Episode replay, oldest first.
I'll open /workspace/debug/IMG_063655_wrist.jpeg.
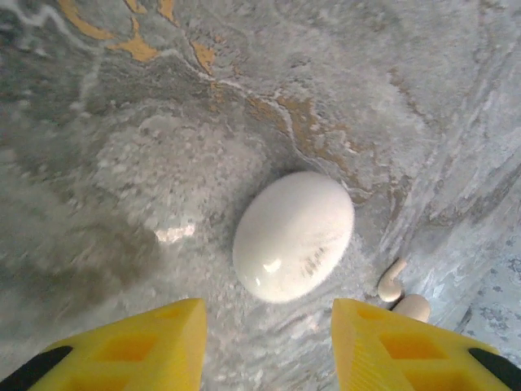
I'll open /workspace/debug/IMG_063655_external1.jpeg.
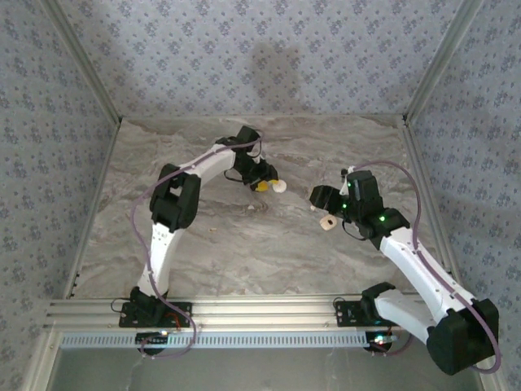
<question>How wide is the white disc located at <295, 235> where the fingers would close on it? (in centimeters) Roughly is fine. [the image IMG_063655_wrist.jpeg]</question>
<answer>5 centimeters</answer>
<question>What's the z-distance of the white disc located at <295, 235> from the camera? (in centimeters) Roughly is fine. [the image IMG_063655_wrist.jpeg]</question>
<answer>10 centimeters</answer>
